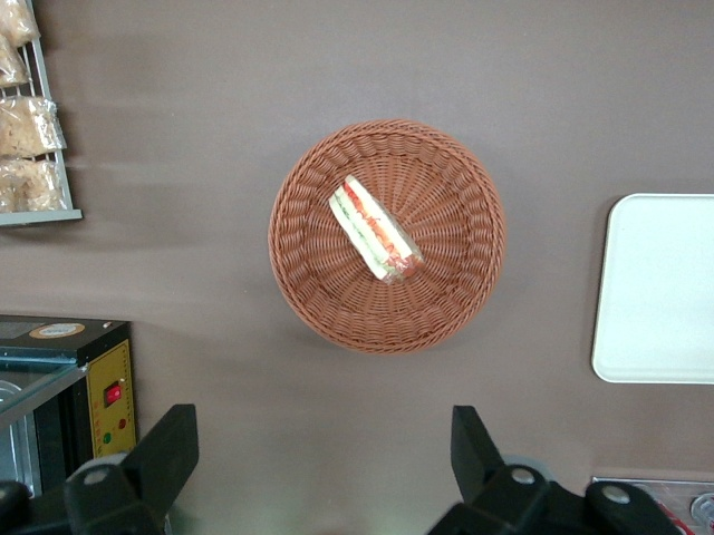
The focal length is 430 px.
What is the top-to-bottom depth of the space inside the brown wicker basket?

Approximately 4.5 centimetres

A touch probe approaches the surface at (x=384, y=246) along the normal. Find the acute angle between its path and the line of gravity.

Approximately 35 degrees

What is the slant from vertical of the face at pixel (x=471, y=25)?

Approximately 90 degrees

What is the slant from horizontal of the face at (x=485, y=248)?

Approximately 62 degrees

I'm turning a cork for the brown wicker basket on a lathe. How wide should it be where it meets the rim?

Approximately 27.4 centimetres

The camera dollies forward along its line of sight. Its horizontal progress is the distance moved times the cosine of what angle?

Approximately 79 degrees

